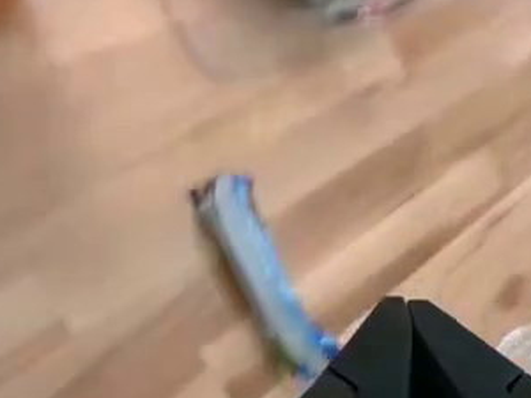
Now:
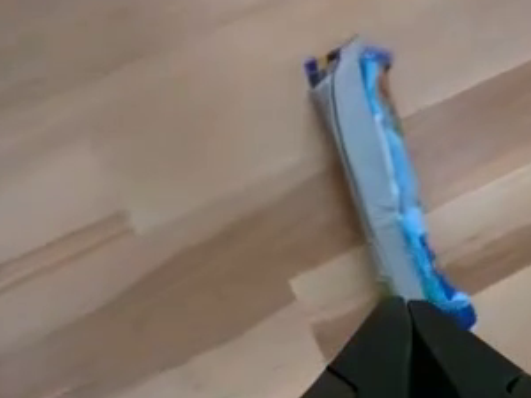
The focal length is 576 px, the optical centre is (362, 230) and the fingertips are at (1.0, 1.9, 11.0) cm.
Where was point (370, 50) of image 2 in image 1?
[237, 175]
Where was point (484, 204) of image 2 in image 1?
[331, 271]
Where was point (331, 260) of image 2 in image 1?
[228, 332]
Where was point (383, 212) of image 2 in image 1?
[265, 286]
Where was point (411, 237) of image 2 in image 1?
[286, 302]
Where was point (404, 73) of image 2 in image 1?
[261, 188]
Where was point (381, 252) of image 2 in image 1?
[269, 315]
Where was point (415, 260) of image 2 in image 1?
[293, 317]
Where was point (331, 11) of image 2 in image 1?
[202, 153]
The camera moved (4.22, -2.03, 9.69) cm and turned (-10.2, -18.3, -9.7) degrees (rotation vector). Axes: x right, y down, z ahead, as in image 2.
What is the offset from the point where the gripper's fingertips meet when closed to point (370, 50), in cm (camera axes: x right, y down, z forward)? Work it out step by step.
Same point in image 1: (237, 175)
Lens distortion: small
With the camera's turn undone = (237, 175) rotated by (10.2, 18.3, 9.7) degrees = (442, 65)
Parallax in x = 442 − 370 = 72 px
Pixels from centre = 442 − 362 = 80 px
Depth = (focal length × move right − pixels from centre × move ahead) / parallax = (576 × 4.22 − 80 × 9.69) / 72 = (2430.72 − 775.2) / 72 = 1655.52 / 72 = 23.0 cm
Right of the camera = (x − centre x) × depth / focal length = (370 − 362) × 23.0 / 576 = 0.3 cm
Down from the camera = (y − centre y) × depth / focal length = (50 − 230) × 23.0 / 576 = -7.2 cm
From the fingertips = (right, down, depth) − fingertips = (0.3, -7.2, 23.0) − (1.0, 1.9, 11.0) = (-0.7, -9.1, 12.0) cm
Would closing now pinch that exact spot? no
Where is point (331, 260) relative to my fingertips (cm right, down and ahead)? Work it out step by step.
Same point in image 1: (228, 332)
Lens distortion: small
With the camera's turn undone = (228, 332) rotated by (10.2, 18.3, 9.7) degrees = (409, 219)
Parallax in x = 409 − 331 = 78 px
Pixels from centre = 409 − 362 = 47 px
Depth = (focal length × move right − pixels from centre × move ahead) / parallax = (576 × 4.22 − 47 × 9.69) / 78 = (2430.72 − 455.43) / 78 = 1975.29 / 78 = 25.3 cm
Right of the camera = (x − centre x) × depth / focal length = (331 − 362) × 25.3 / 576 = -1.4 cm
Down from the camera = (y − centre y) × depth / focal length = (260 − 230) × 25.3 / 576 = 1.3 cm
From the fingertips = (right, down, depth) − fingertips = (-1.4, 1.3, 25.3) − (1.0, 1.9, 11.0) = (-2.4, -0.6, 14.3) cm
Would closing now pinch that exact spot? no
